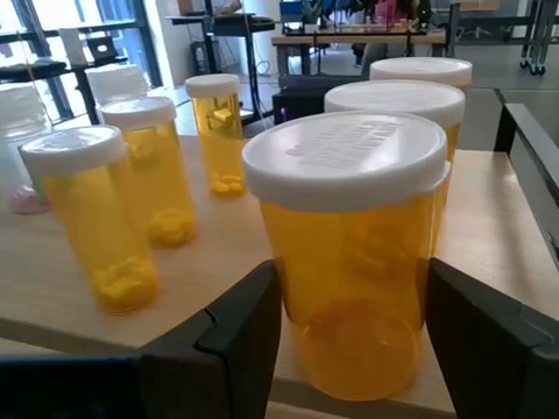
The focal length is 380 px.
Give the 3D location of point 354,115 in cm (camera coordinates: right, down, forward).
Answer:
(2.1, -2.5, 10.1)

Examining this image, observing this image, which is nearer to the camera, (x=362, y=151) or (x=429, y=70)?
(x=362, y=151)

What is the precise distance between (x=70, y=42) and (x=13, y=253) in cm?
259.6

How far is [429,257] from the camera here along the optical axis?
91 mm

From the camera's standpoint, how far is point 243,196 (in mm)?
207

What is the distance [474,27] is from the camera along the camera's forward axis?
14.383ft

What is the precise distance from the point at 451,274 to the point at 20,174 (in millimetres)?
209

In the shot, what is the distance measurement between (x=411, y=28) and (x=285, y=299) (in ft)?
10.853

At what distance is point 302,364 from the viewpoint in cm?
10.5

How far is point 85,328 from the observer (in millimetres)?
136

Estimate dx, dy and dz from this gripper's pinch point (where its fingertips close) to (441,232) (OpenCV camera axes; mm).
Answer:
(51, -8, 56)

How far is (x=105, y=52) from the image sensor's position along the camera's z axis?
8.262 ft

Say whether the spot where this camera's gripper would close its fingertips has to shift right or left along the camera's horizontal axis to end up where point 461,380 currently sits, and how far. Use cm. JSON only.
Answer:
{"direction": "right", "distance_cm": 1.7}

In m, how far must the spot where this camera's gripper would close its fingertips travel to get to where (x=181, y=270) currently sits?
0.080

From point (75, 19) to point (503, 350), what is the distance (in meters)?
4.634

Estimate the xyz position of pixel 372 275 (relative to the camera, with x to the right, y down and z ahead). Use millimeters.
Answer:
(21, 15, 83)

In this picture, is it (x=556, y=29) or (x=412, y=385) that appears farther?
(x=556, y=29)

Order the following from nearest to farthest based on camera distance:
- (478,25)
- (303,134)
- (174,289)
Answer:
(303,134), (174,289), (478,25)

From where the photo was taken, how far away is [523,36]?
4206 mm

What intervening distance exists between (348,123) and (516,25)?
5.228 meters

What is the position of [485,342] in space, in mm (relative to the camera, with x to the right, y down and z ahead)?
(39, 25, 67)

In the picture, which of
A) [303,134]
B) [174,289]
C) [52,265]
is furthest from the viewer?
[52,265]

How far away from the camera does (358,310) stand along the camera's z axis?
0.088 meters

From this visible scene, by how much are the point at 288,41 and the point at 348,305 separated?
3.234 metres

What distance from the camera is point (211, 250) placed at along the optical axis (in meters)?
0.168

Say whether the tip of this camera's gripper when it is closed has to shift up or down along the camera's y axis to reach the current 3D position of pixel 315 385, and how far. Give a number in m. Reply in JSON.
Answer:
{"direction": "down", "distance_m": 0.029}
